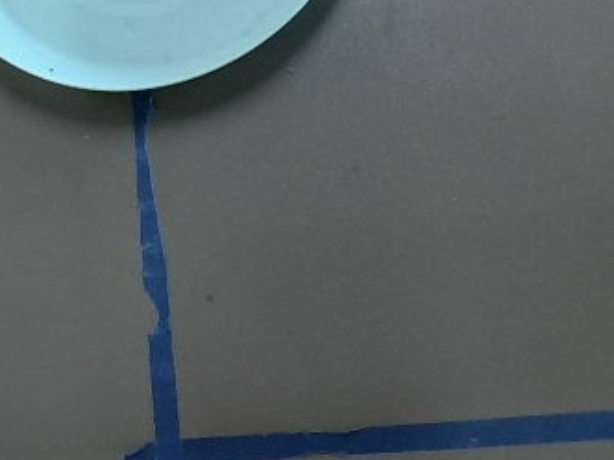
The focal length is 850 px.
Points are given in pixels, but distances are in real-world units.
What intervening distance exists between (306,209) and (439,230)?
0.164ft

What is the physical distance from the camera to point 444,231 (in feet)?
1.07

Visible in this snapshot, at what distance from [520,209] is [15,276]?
7.78 inches

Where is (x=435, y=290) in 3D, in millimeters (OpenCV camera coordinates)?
(47, 23, 325)

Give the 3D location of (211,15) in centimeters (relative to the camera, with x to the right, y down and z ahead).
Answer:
(-3.8, -8.5, 33.7)

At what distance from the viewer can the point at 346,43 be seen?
337mm

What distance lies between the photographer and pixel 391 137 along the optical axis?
0.33 metres

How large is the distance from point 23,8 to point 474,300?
0.21m

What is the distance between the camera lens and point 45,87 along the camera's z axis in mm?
343

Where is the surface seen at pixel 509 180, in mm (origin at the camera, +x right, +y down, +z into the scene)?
(74, -19, 328)

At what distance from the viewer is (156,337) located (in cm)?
33.0

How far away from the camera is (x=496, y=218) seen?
326mm

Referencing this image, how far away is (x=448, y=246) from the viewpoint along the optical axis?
1.072 ft

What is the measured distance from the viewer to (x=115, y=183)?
1.107 ft

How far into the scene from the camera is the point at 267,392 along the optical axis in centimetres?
32.5

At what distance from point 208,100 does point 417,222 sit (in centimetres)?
9.4

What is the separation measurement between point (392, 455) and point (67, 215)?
0.16m

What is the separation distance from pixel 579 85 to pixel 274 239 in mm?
126
